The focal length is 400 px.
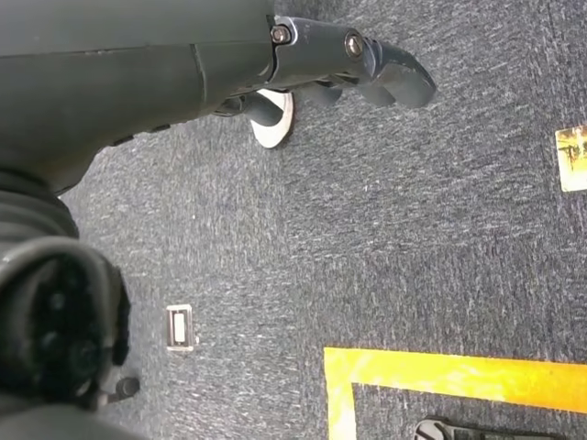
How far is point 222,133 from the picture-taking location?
3.318 ft

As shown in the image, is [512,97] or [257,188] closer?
[512,97]

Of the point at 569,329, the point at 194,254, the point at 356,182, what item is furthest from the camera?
the point at 194,254

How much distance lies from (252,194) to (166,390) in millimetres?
635

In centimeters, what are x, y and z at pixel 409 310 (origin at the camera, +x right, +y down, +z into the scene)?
(19.7, 15.3, 65.6)

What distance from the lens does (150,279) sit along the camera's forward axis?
3.980 ft

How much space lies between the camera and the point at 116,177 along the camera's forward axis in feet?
4.554

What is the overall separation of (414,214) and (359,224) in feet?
0.361

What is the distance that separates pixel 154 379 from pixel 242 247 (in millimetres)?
544

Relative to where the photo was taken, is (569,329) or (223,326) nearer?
(569,329)

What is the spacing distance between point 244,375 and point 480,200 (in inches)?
25.75

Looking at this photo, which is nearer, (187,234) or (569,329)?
(569,329)

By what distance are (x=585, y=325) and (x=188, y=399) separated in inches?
37.07

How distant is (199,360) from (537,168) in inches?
35.11

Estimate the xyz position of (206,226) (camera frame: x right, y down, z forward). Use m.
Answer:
(-0.221, 0.017, 1.041)

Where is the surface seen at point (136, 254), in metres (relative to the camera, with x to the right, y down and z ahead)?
(-0.489, 0.107, 1.281)

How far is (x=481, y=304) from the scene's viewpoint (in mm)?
576

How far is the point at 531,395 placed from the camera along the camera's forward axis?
0.524m

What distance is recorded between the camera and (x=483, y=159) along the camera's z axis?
58.3 centimetres

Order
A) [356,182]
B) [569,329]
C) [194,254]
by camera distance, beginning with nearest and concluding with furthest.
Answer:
[569,329]
[356,182]
[194,254]

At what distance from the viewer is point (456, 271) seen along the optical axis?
1.986 ft

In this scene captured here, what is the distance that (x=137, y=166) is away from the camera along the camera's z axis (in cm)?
129.2

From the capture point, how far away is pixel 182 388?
1.088 m
